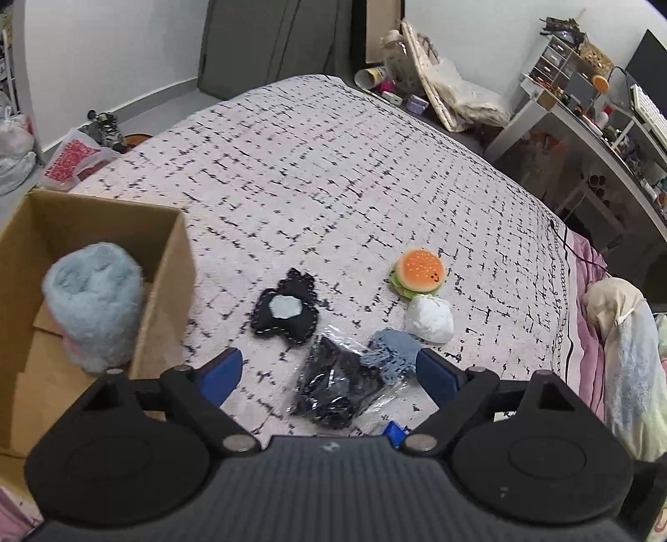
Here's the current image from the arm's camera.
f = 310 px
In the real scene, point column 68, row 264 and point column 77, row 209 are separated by 4.4 centimetres, point to point.
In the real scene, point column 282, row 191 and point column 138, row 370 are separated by 27.5 centimetres, point to point.
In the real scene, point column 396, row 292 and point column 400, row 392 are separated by 10.6 centimetres, point to point.
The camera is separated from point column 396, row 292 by 31.2 centimetres.
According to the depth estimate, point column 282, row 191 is 35.7 centimetres from the camera.
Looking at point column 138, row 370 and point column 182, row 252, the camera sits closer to point column 138, row 370.
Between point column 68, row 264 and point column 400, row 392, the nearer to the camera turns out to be point column 68, row 264.
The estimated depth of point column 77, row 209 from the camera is 17.4 centimetres.
